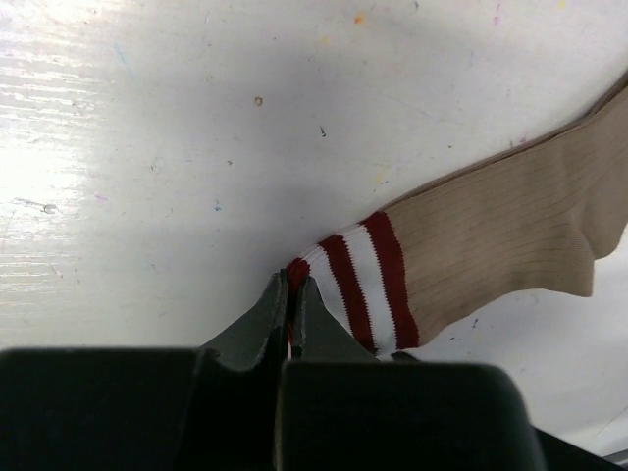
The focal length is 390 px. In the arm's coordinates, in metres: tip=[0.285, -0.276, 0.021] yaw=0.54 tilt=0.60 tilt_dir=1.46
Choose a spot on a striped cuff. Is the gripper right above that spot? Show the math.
Striped cuff: pixel (356, 269)
Going straight down, the gripper lands at: (287, 269)
Error right in the picture ≈ 0.030 m
Error up in the picture ≈ -0.004 m
Picture right, in the arm's axes = (cos(yaw), sin(yaw)) = (cos(0.54), sin(0.54)) = (0.858, 0.514)
Picture up, in the arm's axes = (-sin(yaw), cos(yaw)) = (-0.514, 0.858)
Move = error right × picture right + error up × picture up = 0.030 × (0.858, 0.514) + (-0.004) × (-0.514, 0.858) = (0.028, 0.012) m
New position = tip + move = (0.285, -0.276) + (0.028, 0.012) = (0.313, -0.264) m
Length of the move = √(0.028² + 0.012²) = 0.030 m
Lined up (within 0.02 m)? 0.030 ≥ 0.02, so no
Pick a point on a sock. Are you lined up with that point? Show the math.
Sock: pixel (524, 220)
Going straight down, the gripper lands at: (287, 269)
Error right in the picture ≈ 0.123 m
Error up in the picture ≈ 0.008 m
Picture right, in the arm's axes = (cos(yaw), sin(yaw)) = (cos(0.54), sin(0.54)) = (0.858, 0.514)
Picture up, in the arm's axes = (-sin(yaw), cos(yaw)) = (-0.514, 0.858)
Move = error right × picture right + error up × picture up = 0.123 × (0.858, 0.514) + 0.008 × (-0.514, 0.858) = (0.101, 0.070) m
New position = tip + move = (0.285, -0.276) + (0.101, 0.070) = (0.386, -0.206) m
Length of the move = √(0.101² + 0.070²) = 0.123 m
Lined up (within 0.02 m)? 0.123 ≥ 0.02, so no
